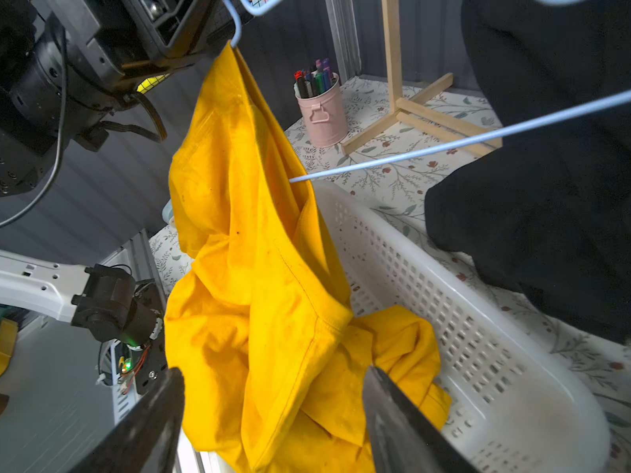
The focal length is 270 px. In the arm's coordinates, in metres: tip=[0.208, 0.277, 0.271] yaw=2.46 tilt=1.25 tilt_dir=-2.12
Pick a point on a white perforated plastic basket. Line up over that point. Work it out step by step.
White perforated plastic basket: pixel (526, 416)
Spot straight below the gripper: (363, 455)
Error right in the image: about 0.130 m
Error up in the image: about 0.018 m
Image right, in the arm's axes = (cos(yaw), sin(yaw)) = (cos(2.46), sin(2.46)) = (-0.777, 0.630)
Image up, in the arm's axes = (-sin(yaw), cos(yaw)) = (-0.630, -0.777)
Move = error right * image right + error up * image up = 0.130 * (-0.777, 0.630) + 0.018 * (-0.630, -0.777) = (-0.112, 0.068) m
Goal = tip + move = (0.208, 0.277) + (-0.112, 0.068) = (0.096, 0.345) m
Length of the move = sqrt((-0.112)^2 + 0.068^2) = 0.131 m
Lined up before the move (within 0.02 m)? 0.131 >= 0.02, so no
